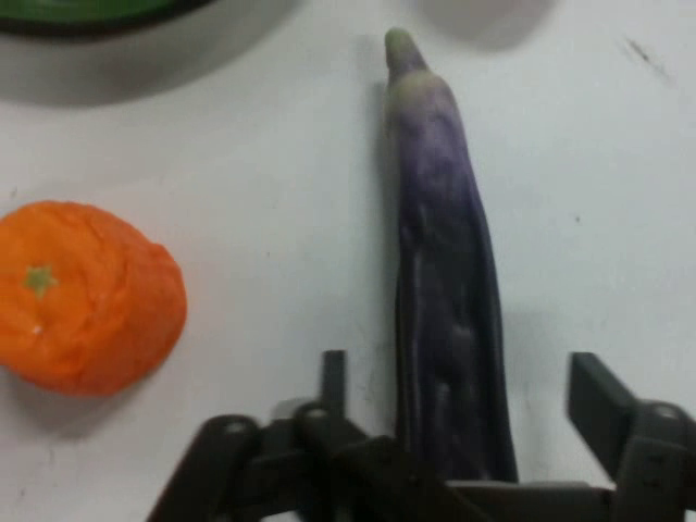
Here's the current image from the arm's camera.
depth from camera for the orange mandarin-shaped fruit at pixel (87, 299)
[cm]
about 19.0 centimetres
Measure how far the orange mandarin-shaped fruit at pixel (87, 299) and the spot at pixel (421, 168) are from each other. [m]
about 0.110 metres
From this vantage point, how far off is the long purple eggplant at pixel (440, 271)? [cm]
about 21.2 centimetres
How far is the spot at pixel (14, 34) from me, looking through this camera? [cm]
about 22.8 centimetres
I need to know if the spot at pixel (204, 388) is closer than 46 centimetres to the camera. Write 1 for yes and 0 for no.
1
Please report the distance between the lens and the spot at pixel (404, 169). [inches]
about 8.6 inches
